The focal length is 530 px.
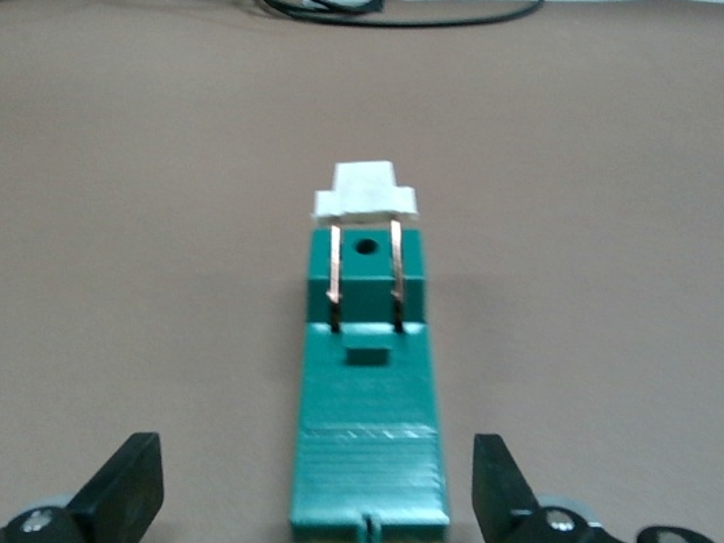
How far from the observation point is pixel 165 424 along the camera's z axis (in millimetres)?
194

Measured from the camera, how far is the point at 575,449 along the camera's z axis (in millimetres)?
187

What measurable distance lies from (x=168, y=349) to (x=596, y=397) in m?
0.171

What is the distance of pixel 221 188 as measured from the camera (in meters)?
0.301

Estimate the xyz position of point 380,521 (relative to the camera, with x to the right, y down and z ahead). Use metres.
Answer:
(0.005, 0.067, 0.141)

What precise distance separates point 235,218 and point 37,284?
0.098m

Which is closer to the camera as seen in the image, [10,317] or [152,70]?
[10,317]

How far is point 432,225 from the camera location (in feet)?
0.912

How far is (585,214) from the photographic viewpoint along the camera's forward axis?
0.285 metres

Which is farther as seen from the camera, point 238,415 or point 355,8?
point 355,8

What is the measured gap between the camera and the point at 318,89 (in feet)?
1.285

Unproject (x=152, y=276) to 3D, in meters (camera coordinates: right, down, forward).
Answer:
(-0.099, 0.002, 0.250)

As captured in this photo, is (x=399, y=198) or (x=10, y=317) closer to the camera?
(x=399, y=198)

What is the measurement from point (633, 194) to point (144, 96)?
335 mm

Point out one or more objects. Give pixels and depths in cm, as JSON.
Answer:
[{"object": "load switch", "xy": [369, 388], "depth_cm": 17.0}]

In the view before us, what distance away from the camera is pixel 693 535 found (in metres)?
0.098

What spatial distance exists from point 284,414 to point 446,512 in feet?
0.249

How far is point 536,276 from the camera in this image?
0.251m
